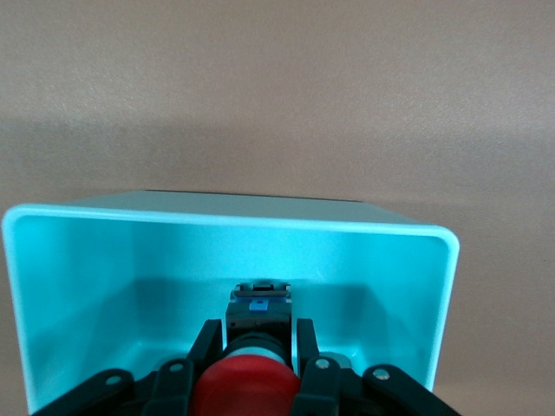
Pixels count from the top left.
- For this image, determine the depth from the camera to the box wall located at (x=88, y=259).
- Roughly 142 mm
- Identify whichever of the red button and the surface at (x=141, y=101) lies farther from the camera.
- The surface at (x=141, y=101)
